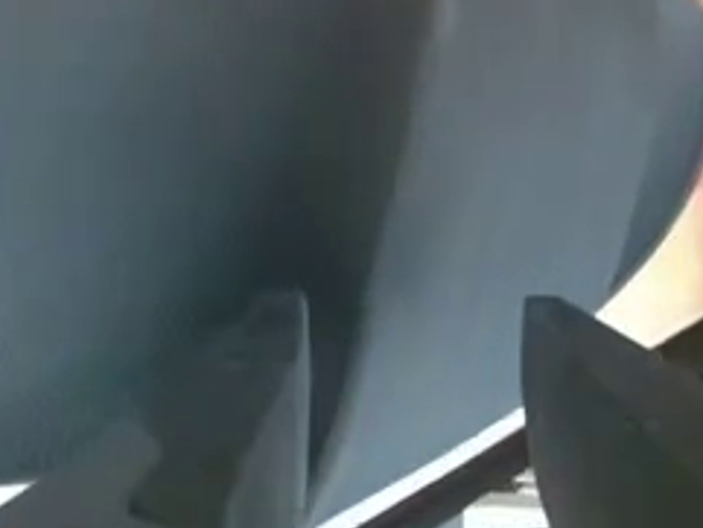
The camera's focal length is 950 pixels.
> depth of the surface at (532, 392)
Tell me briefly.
The depth at the surface at (532, 392) is 4.1in.
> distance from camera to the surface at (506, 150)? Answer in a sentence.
Along the camera's viewing axis, the surface at (506, 150) is 5.2in out.
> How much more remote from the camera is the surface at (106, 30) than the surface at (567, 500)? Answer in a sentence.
Seen from the camera, the surface at (106, 30) lies further off than the surface at (567, 500) by about 1.1in.
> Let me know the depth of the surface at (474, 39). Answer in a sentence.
The distance between the lens and the surface at (474, 39) is 4.8in.
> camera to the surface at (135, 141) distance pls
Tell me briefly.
The surface at (135, 141) appears at a camera distance of 5.1in.
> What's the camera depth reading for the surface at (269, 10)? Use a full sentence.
The distance from the camera to the surface at (269, 10) comes out to 5.2in.
